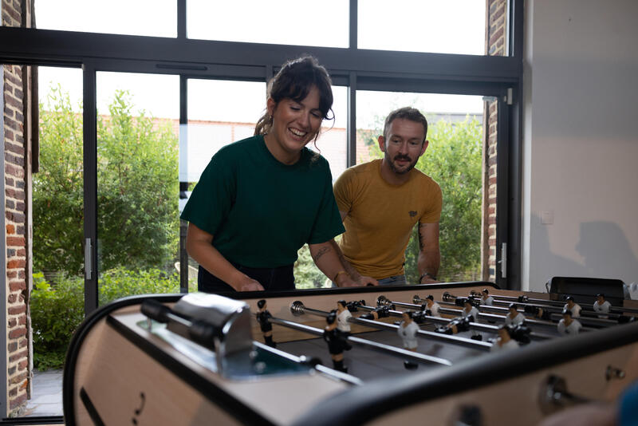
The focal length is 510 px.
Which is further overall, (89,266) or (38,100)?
(38,100)

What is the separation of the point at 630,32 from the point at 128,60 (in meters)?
3.59

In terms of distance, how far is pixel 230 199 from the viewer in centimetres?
183

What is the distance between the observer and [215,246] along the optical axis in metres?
1.88

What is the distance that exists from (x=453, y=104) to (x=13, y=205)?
10.5 ft

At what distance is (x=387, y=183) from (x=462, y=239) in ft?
4.69

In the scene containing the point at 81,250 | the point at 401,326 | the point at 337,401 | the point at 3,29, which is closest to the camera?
the point at 337,401

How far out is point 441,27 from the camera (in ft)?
12.4

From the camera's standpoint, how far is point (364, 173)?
8.56 ft

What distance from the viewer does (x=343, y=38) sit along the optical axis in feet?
11.8

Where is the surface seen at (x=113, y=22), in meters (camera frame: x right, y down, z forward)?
(-1.36, -1.26, 3.33)

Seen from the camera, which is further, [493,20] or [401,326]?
[493,20]

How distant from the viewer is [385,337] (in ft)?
4.78

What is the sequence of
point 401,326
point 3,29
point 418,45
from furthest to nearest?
point 418,45
point 3,29
point 401,326

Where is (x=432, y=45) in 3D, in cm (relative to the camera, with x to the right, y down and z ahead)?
(84, -123, 371)

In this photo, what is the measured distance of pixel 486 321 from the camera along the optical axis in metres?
1.52

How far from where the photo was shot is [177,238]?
11.0ft

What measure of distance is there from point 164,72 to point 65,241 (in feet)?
6.93

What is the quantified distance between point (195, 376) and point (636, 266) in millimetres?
3894

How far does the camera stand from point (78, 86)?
4.06m

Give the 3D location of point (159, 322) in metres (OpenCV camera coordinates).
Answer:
(-0.32, 0.22, 1.01)

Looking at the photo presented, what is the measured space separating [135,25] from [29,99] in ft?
3.59

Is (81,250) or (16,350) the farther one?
(81,250)
